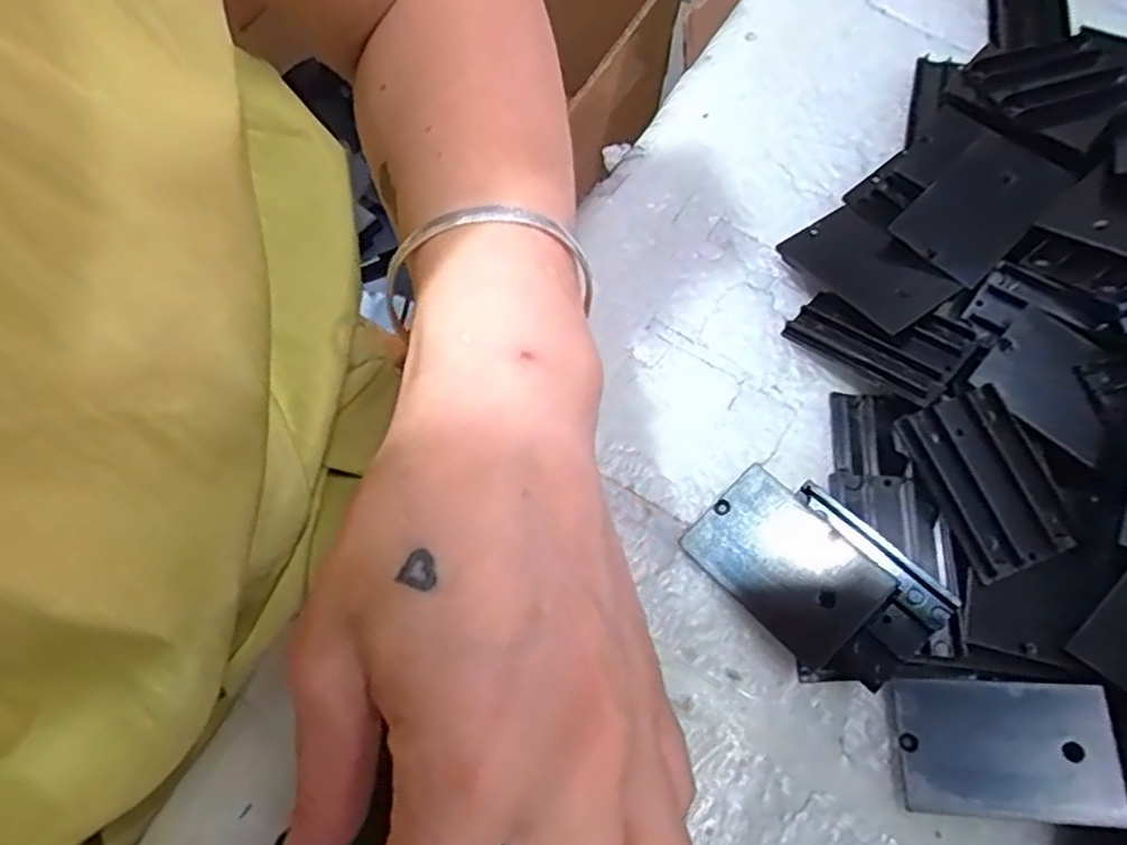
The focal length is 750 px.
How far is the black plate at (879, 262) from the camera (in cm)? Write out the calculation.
Opposite edges: (807, 227), (929, 313)
Real size ≈ 5.4 cm
Size in pixels = √((929 − 807)² + (313 − 227)²) = 149 px
Depth = focal length × real size / size in pixels = 750 × 5.4 / 149 = 27.2 cm
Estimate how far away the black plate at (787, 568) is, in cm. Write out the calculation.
Opposite edges: (718, 498), (857, 632)
Real size ≈ 5.9 cm
Size in pixels = √((857 − 718)² + (632 − 498)²) = 193 px
Depth = focal length × real size / size in pixels = 750 × 5.9 / 193 = 22.9 cm
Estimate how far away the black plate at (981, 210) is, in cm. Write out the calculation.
Opposite edges: (1031, 152), (929, 261)
Real size ≈ 5.4 cm
Size in pixels = √((1031 − 929)² + (261 − 152)²) = 149 px
Depth = focal length × real size / size in pixels = 750 × 5.4 / 149 = 27.2 cm
